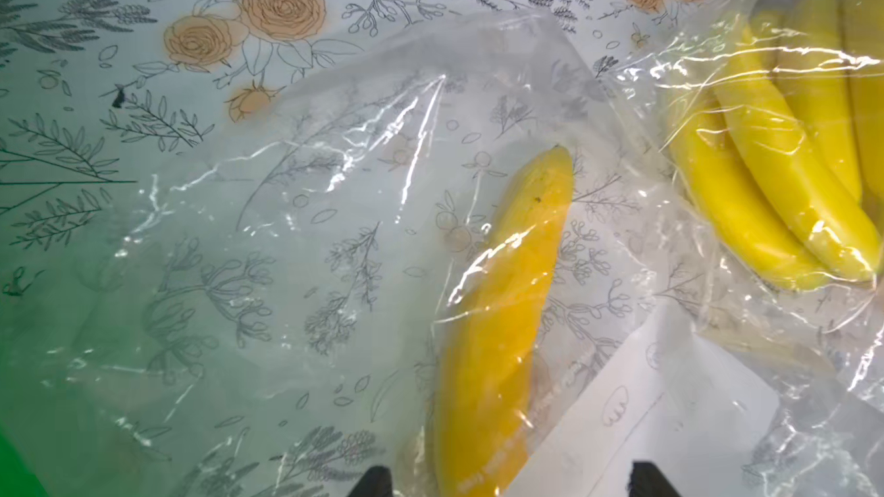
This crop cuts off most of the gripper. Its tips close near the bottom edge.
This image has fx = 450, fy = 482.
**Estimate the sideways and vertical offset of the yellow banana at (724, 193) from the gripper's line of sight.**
10.8 centimeters to the right, 0.5 centimeters up.

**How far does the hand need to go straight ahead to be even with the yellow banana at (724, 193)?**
Approx. 14.2 centimeters.

